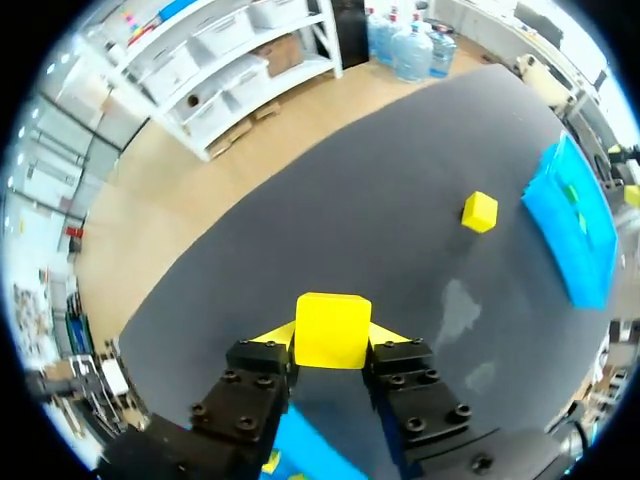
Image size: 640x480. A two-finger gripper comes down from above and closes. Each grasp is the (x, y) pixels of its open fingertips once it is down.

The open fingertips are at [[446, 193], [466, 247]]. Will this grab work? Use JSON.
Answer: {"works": false, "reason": "slips"}

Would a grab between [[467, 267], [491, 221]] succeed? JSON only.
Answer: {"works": false, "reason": "finger_hits_object"}

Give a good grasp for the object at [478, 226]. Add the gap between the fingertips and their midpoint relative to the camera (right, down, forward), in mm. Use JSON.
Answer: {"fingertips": [[471, 241], [479, 191]], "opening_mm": 65, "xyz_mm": [164, -33, 194]}

